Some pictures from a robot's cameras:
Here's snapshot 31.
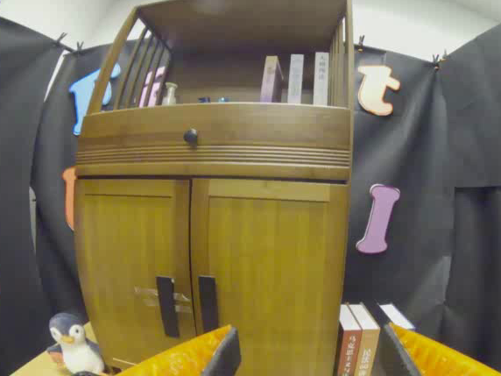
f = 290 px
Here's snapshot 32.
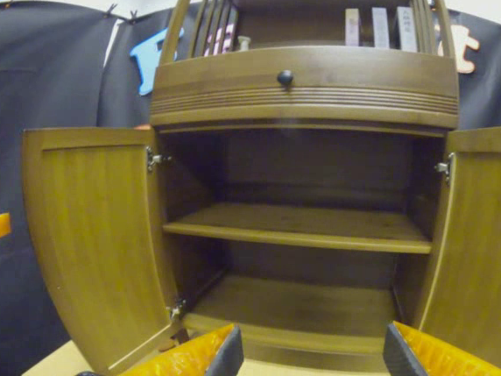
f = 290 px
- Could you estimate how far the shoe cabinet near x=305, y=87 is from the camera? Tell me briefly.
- 42.3 cm.
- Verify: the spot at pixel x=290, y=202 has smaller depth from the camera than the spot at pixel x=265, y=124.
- no
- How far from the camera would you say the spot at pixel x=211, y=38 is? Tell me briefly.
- Depth: 75.2 cm.
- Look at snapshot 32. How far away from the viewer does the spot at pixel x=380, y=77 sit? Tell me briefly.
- Roughly 38.6 cm.
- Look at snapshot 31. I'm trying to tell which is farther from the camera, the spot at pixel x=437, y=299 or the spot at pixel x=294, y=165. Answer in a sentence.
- My answer is the spot at pixel x=437, y=299.
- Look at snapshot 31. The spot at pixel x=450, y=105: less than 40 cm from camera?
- no
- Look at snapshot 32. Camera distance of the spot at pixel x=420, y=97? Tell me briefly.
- Looks like 36.9 cm.
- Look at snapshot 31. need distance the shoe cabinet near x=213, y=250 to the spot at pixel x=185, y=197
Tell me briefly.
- roughly 9.1 cm
